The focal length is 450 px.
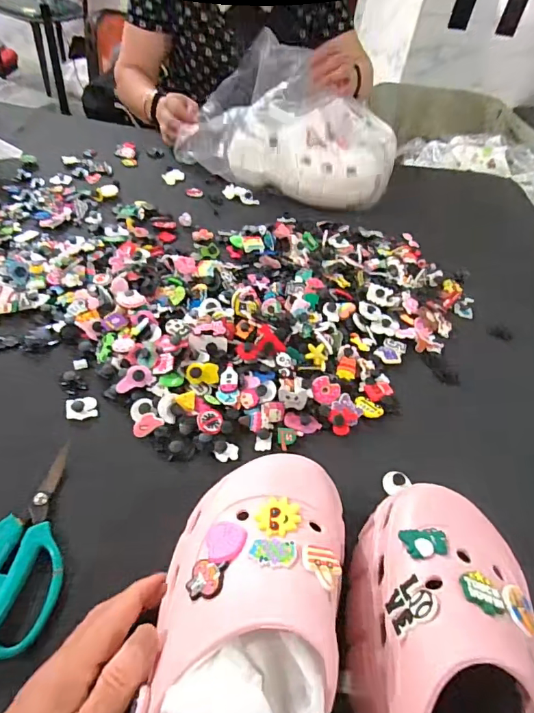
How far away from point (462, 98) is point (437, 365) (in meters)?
1.20

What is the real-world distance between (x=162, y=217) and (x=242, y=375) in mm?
327

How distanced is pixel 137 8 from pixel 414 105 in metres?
0.83

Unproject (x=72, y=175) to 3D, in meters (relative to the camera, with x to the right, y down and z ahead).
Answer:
(-0.310, -0.289, 0.714)

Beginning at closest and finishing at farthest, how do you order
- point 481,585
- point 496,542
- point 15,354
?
1. point 481,585
2. point 496,542
3. point 15,354

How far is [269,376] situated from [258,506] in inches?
6.91

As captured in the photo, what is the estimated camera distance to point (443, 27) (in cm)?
226.1

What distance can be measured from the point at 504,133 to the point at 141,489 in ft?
4.96

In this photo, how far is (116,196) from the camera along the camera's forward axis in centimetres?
68.8

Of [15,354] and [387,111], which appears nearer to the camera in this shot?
[15,354]

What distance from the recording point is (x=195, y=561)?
0.27 metres

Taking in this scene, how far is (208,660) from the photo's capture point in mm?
218

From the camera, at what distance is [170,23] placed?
0.93 m

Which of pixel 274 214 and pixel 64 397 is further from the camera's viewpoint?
pixel 274 214

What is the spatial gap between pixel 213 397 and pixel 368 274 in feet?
1.01

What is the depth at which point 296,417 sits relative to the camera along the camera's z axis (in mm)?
437

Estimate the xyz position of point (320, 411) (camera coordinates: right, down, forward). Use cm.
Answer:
(5.2, 5.4, 44.0)

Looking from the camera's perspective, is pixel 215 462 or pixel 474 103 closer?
pixel 215 462

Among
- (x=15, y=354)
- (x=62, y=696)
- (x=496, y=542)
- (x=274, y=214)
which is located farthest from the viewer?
(x=274, y=214)

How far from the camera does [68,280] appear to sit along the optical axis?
522mm

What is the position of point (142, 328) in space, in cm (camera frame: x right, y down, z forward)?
(-13.2, -3.0, 47.6)

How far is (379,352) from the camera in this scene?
510 millimetres

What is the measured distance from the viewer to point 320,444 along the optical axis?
0.42 m
